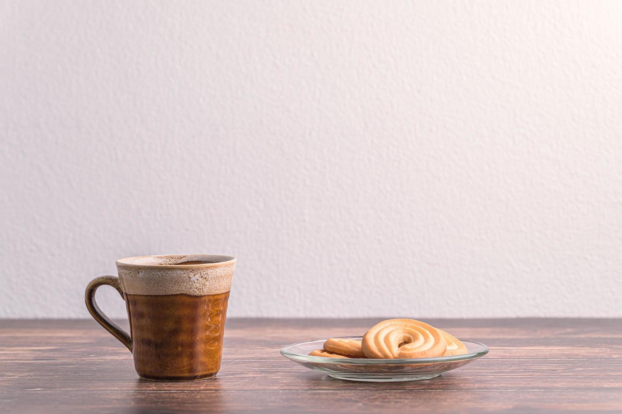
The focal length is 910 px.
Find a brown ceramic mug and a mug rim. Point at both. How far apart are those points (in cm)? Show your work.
Brown ceramic mug: pixel (170, 313), depth ~ 63.6 cm
Mug rim: pixel (180, 266), depth ~ 63.4 cm
Gap in the image plane ~ 3.4 cm
Depth gap = 63.6 - 63.4 = 0.2 cm
Straight-line distance = sqrt(gap in the image plane**2 + depth gap**2) = sqrt(3.4**2 + 0.2**2) = 3.4 cm
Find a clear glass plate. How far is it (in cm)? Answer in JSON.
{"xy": [379, 366], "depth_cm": 62.2}
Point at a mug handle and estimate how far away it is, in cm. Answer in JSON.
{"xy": [101, 314], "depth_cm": 67.1}
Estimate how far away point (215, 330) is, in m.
0.655
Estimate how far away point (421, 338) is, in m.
0.647
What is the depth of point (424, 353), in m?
0.624
